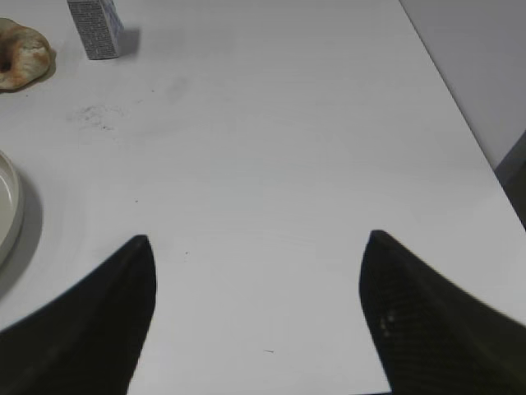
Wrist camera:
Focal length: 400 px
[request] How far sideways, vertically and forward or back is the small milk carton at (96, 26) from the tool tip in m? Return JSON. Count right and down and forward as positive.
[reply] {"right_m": -0.181, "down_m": -0.043, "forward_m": 0.406}
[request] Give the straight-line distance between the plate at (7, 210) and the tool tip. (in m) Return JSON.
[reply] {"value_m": 0.335}
